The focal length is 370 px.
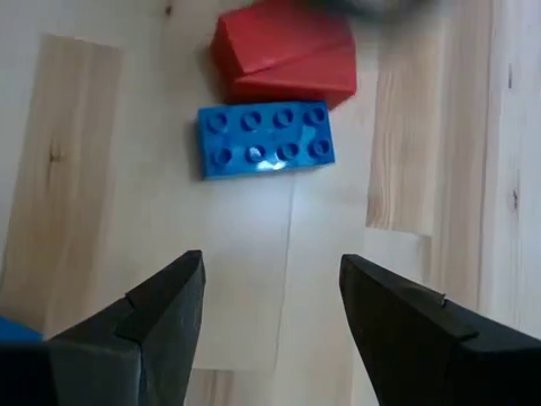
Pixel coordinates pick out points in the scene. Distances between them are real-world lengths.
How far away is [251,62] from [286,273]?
0.345 feet

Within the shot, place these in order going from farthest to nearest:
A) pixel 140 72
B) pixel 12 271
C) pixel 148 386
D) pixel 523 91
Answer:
1. pixel 523 91
2. pixel 140 72
3. pixel 12 271
4. pixel 148 386

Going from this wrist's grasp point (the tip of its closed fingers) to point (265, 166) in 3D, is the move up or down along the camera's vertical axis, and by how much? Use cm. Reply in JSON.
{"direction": "up", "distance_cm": 3.6}

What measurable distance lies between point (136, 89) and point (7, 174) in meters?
0.072

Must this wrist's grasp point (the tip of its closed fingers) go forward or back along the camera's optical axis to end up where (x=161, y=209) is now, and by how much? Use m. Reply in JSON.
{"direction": "forward", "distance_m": 0.068}

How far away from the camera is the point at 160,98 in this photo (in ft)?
0.596

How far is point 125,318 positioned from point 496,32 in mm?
282

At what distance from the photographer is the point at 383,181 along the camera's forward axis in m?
0.214

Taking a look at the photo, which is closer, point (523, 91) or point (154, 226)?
point (154, 226)

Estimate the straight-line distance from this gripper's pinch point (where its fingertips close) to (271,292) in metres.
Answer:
0.085

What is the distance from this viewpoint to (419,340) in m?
0.071

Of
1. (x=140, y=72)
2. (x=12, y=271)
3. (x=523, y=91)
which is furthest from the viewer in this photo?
(x=523, y=91)

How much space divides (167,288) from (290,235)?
4.79 inches

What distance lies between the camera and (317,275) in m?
0.198

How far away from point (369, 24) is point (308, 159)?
101mm

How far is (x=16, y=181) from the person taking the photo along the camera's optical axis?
6.28 inches

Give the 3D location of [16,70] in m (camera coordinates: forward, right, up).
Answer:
(0.163, -0.120, 0.063)

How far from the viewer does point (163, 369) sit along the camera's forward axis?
71mm

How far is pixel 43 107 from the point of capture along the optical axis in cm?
16.5

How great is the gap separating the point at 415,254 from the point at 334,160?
0.257ft

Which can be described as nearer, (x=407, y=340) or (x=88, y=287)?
(x=407, y=340)

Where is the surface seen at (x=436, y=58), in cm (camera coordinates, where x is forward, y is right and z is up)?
(23.1, 10.1, 8.9)

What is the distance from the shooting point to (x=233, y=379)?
181mm

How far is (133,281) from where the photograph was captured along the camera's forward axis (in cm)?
17.1

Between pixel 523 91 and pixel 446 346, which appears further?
pixel 523 91

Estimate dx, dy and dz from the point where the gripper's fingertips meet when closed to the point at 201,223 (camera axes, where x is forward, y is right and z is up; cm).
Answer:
(7.3, -3.7, 0.9)

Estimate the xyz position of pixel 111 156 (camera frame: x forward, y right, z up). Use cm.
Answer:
(17.2, -7.8, 2.3)
